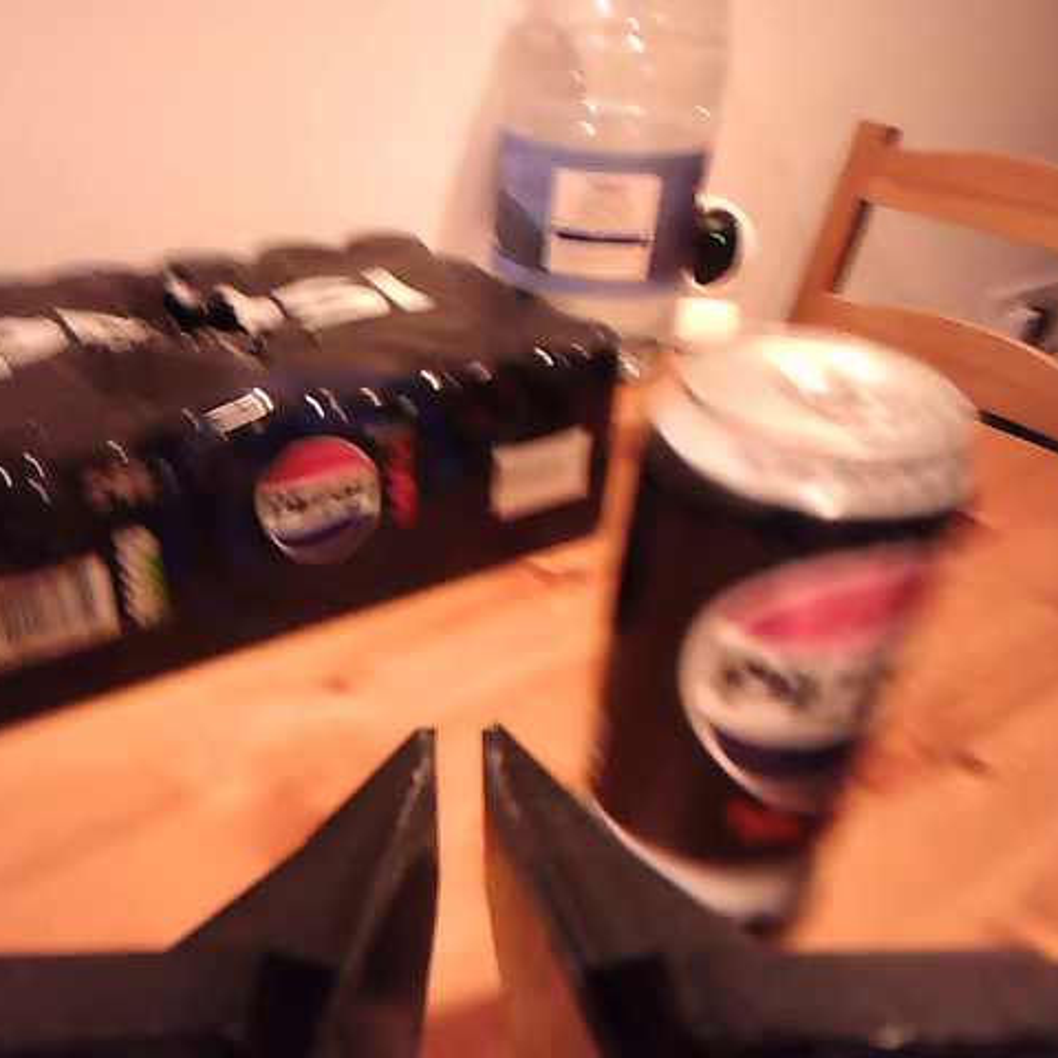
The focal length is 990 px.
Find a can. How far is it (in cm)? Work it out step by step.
Position in the image: (803, 486)
Edges: (624, 554), (890, 667)
Apparent span = sqrt((890 - 624)**2 + (667 - 554)**2) = 289 px
True span ~ 5.5 cm
Distance from the camera = focal length * true span / apparent span = 990 * 5.5 / 289 = 18.8 cm
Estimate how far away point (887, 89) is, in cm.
101.5
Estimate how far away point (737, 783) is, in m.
0.212
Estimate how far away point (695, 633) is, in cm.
19.7
